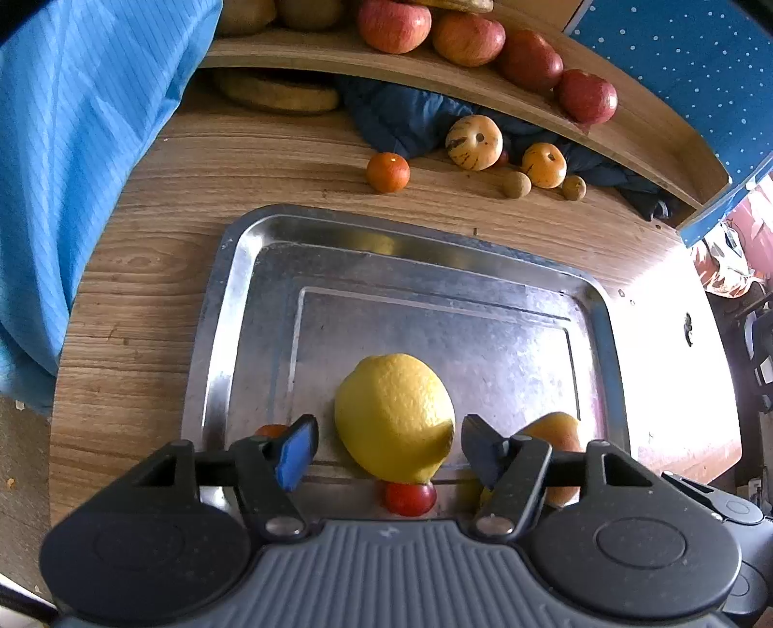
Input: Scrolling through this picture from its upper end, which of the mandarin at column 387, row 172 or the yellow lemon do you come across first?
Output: the mandarin
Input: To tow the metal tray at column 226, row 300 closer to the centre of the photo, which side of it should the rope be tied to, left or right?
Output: right
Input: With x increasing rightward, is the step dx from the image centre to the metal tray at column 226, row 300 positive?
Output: no
